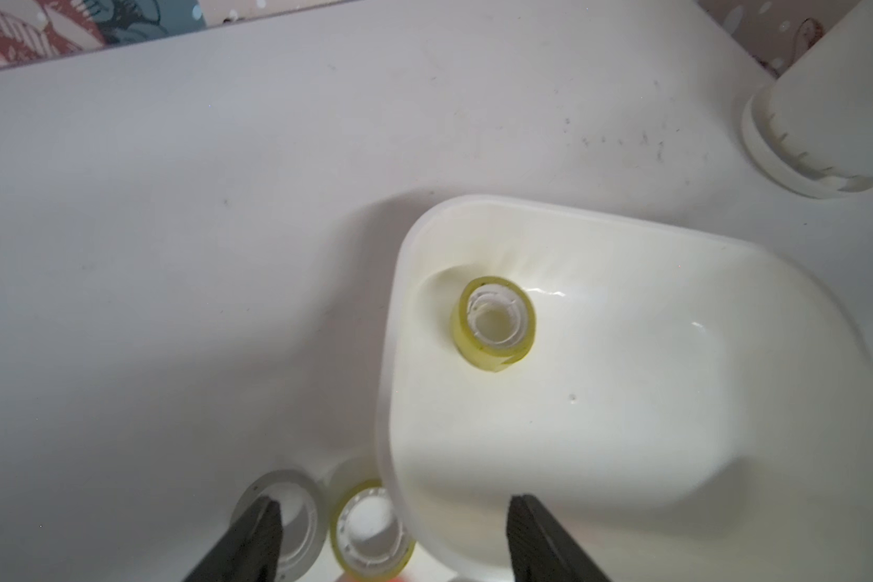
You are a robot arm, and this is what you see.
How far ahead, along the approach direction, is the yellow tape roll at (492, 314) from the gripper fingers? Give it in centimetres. About 12.0 centimeters, forward only.
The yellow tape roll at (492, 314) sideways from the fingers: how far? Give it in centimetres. It comes to 5.6 centimeters to the right.
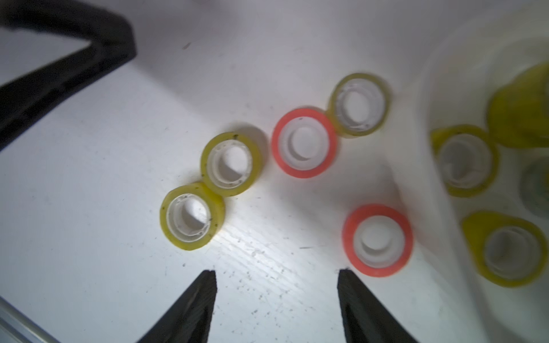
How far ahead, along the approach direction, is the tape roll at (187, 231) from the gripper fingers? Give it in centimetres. About 5.8 centimeters, forward only.
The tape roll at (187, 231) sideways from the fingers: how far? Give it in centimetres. It comes to 7.4 centimeters to the left.
